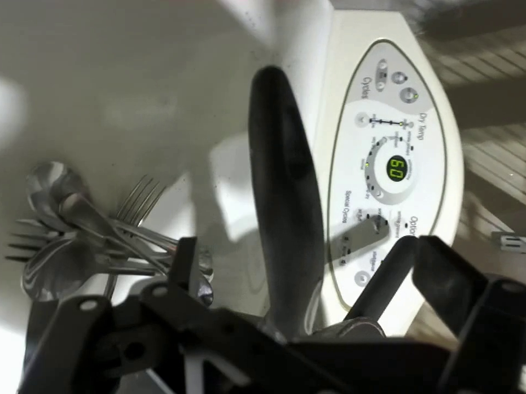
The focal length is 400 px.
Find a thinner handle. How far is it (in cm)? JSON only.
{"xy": [383, 279], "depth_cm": 39.3}
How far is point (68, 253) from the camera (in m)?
0.239
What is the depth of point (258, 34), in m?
0.417
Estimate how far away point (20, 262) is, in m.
0.226
